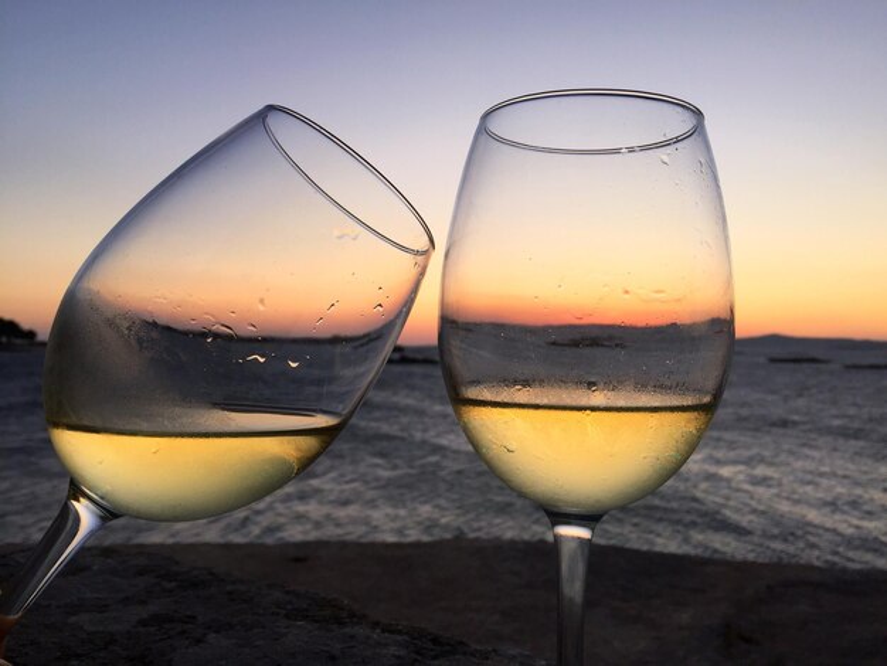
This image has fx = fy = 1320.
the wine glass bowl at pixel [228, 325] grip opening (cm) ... 8.2
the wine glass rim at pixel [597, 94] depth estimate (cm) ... 37.5
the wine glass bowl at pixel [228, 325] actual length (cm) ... 11.7
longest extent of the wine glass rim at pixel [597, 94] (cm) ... 6.5
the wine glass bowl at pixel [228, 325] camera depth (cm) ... 35.3
